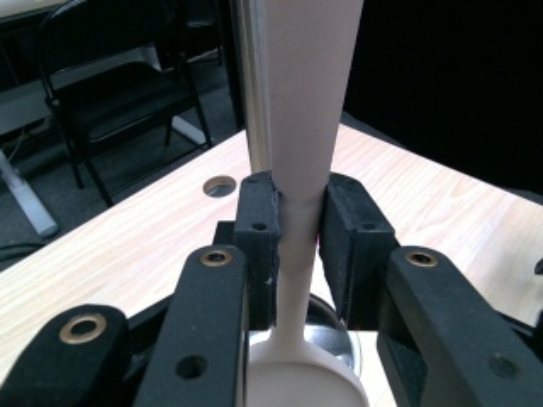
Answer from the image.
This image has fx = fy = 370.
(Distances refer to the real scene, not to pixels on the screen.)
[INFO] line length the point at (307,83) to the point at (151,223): 45.9 centimeters
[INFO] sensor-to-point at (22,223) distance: 143.2 centimeters
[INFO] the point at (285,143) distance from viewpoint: 8.8 centimeters
